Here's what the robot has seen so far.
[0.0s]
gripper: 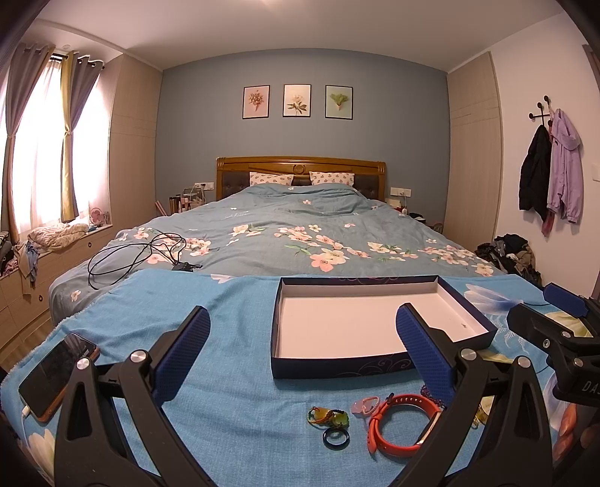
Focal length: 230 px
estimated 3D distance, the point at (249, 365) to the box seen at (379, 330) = 0.18m.
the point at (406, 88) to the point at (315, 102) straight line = 1.09m.
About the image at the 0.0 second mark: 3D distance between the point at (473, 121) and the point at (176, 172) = 3.39m.
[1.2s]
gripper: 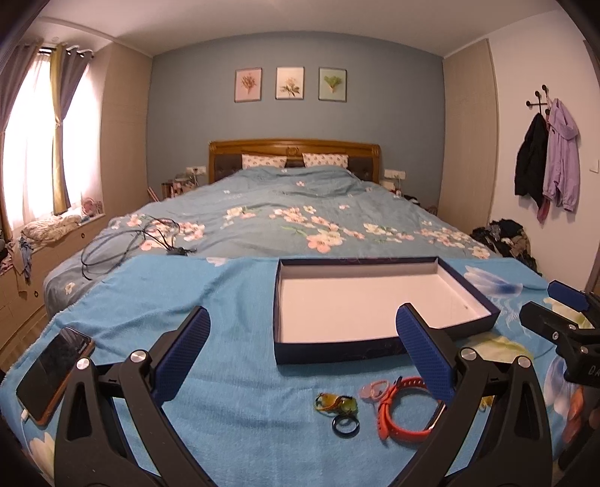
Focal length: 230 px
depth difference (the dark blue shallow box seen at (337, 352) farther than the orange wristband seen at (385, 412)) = 0.06m.
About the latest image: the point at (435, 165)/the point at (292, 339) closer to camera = The point at (292, 339).
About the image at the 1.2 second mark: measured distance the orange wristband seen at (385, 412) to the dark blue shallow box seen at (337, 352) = 0.08m.
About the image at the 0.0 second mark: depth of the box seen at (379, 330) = 0.29m.
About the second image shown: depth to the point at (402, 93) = 2.00m.
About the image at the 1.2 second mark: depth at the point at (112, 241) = 0.66m.
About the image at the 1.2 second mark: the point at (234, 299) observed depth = 0.30m.
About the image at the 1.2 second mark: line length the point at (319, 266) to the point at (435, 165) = 2.63m.
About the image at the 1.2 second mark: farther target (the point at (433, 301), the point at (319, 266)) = The point at (319, 266).
